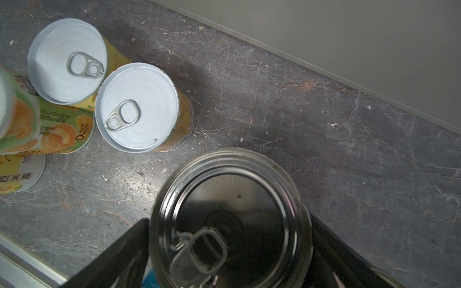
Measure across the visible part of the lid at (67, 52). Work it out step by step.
Physical span ≈ 7.4 cm
Opposite edges: (67, 18), (67, 103)
Span in the image = 103 − 18 = 85 px
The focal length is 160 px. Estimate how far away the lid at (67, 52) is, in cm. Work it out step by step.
Depth = focal length × physical span / span in the image = 160 × 7.4 / 85 = 13.9 cm
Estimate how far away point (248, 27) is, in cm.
18.0
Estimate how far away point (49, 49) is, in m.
0.148
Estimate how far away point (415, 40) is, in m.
0.118
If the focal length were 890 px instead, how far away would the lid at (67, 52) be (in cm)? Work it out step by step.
Depth = focal length × physical span / span in the image = 890 × 7.4 / 85 = 77.5 cm
